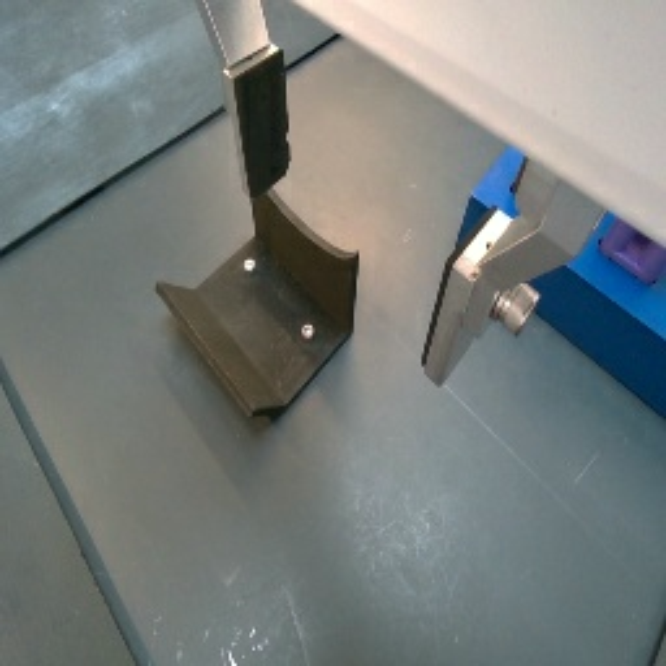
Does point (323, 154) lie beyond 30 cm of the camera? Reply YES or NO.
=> YES
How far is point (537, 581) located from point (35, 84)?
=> About 52.6 cm.
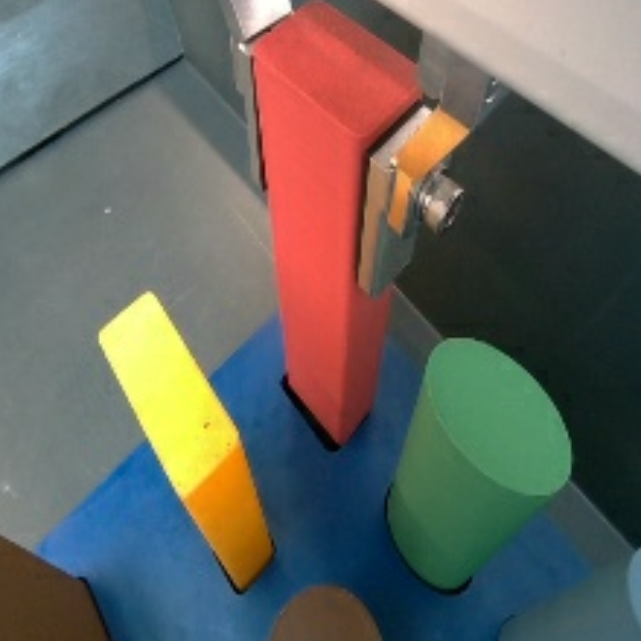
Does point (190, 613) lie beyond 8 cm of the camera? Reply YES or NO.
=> YES
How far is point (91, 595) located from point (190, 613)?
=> About 4.6 cm.
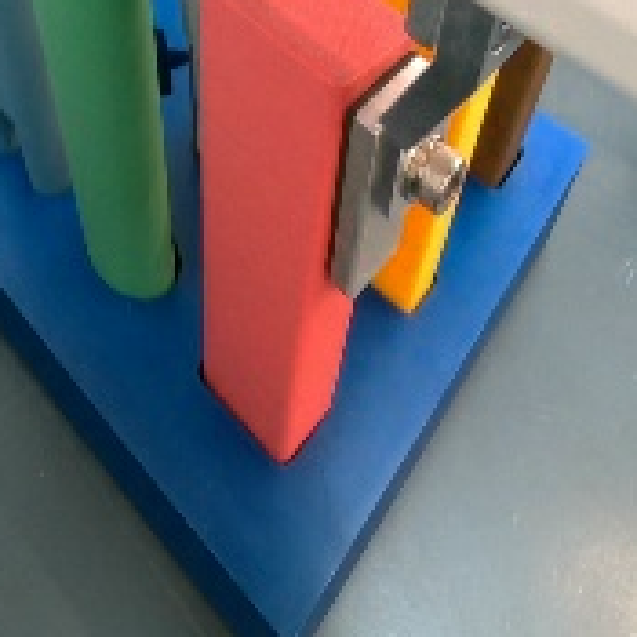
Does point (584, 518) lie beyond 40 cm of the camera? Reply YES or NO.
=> NO
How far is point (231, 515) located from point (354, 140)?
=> About 10.5 cm.
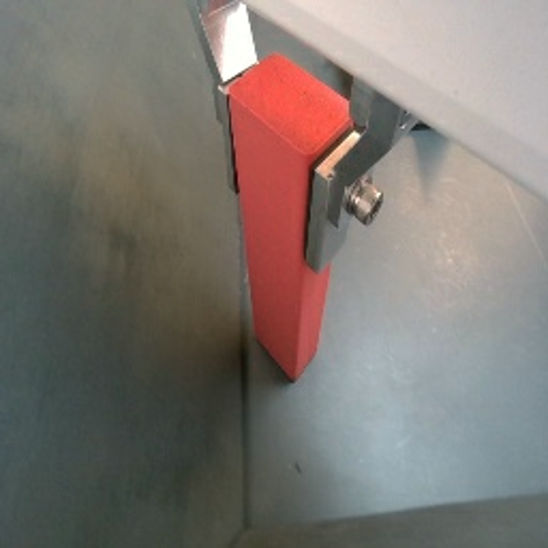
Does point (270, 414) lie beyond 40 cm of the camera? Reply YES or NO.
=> NO
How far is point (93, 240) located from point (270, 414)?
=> About 13.5 cm.
